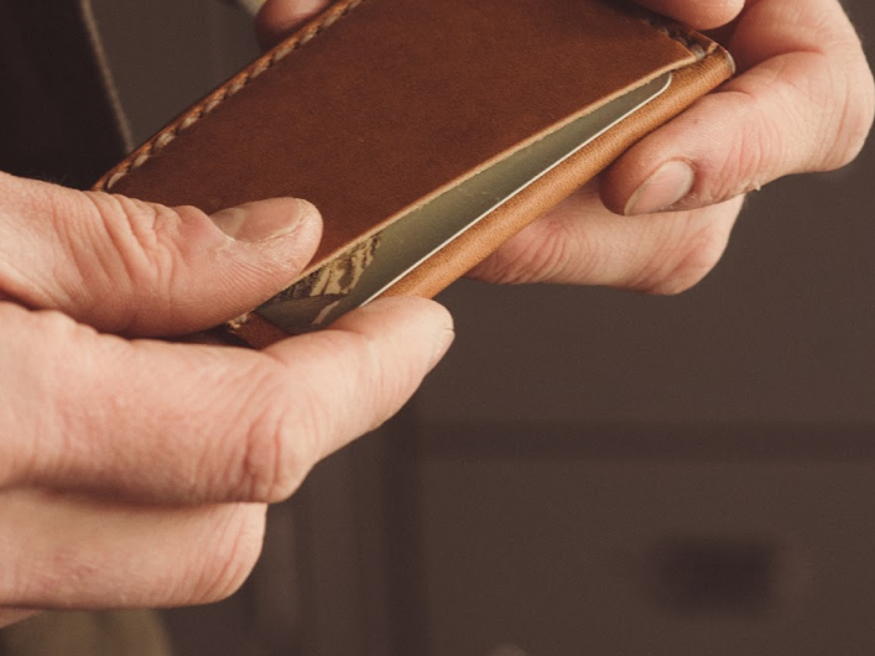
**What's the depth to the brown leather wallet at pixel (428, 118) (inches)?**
around 11.8 inches

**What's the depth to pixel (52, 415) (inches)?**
around 9.3 inches

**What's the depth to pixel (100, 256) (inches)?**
around 9.9 inches

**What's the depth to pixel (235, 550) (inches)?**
around 10.2 inches

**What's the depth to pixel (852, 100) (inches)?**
around 12.5 inches

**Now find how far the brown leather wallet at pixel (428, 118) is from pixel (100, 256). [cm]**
around 7.1 centimeters

